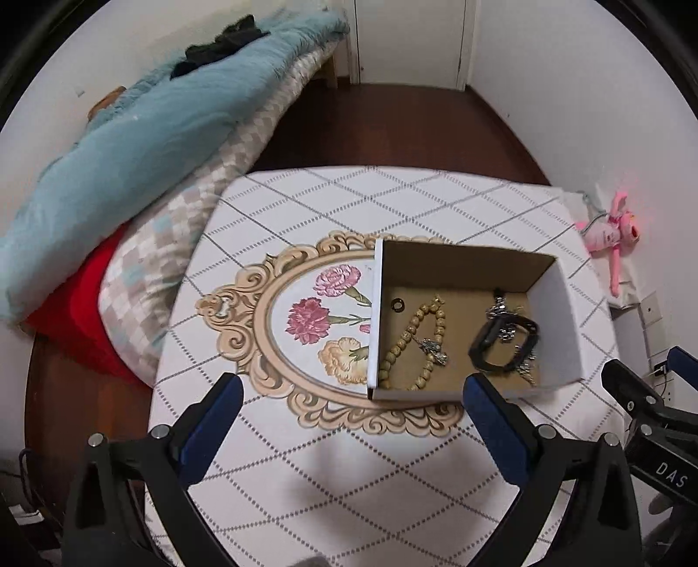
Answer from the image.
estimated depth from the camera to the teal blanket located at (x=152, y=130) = 0.264 meters
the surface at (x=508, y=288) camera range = 0.252 meters
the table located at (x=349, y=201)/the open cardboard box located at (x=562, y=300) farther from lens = The table
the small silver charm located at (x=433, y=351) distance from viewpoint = 0.229 meters
